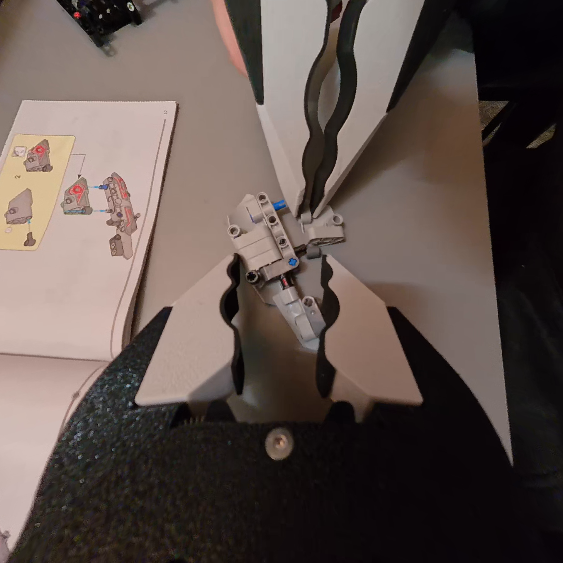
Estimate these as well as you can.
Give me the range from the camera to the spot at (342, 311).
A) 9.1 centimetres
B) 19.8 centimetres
A) 9.1 centimetres
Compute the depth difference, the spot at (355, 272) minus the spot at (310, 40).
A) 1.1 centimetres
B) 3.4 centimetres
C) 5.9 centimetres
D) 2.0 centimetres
C) 5.9 centimetres
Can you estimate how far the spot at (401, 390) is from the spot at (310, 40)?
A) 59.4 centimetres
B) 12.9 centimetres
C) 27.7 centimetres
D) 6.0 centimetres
B) 12.9 centimetres
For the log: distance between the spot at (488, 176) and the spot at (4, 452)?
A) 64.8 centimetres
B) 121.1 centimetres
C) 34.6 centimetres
C) 34.6 centimetres
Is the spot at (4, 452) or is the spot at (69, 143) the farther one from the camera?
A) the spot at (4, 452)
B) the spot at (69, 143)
B) the spot at (69, 143)
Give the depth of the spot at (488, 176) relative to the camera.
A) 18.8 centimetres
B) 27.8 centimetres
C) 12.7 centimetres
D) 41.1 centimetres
A) 18.8 centimetres
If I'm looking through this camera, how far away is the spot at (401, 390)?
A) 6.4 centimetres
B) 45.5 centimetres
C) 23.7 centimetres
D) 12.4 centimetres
A) 6.4 centimetres
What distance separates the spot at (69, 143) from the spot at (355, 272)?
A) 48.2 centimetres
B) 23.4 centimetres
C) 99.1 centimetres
B) 23.4 centimetres
